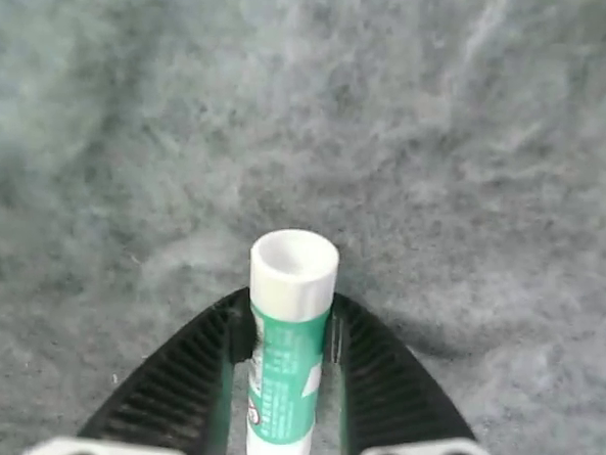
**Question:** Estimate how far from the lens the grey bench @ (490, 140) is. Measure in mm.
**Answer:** The grey bench @ (490, 140) sits about 102 mm away.

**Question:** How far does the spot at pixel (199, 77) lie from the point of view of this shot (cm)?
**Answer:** 9.6 cm.

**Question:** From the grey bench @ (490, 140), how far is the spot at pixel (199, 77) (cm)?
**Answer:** Approximately 6.4 cm.

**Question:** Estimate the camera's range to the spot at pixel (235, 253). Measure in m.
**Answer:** It's 0.119 m away.

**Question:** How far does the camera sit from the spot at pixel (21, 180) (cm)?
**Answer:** 10.9 cm.

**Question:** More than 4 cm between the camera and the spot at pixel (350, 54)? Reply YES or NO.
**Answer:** YES

